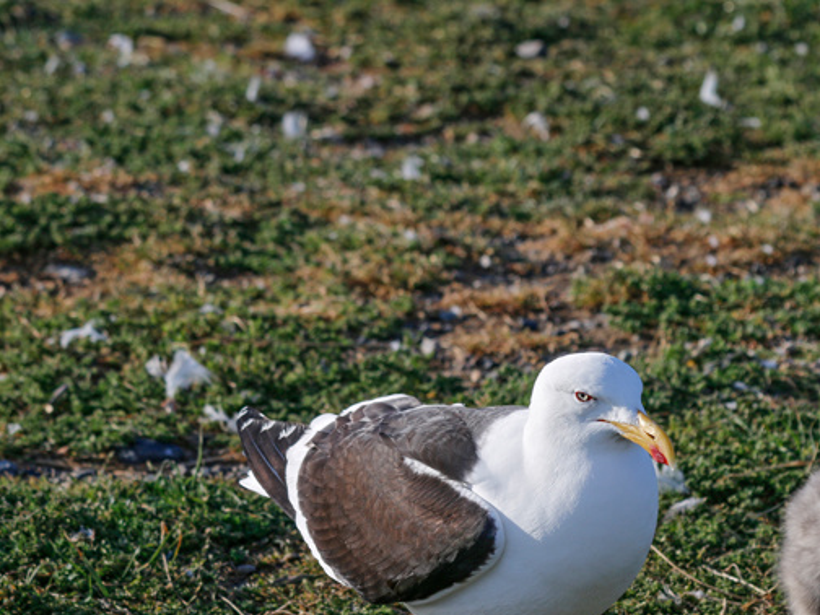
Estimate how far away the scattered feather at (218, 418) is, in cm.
1414.8
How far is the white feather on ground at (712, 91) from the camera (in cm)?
2220.3
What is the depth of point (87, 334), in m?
15.312
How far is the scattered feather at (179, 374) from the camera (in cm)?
1457.0
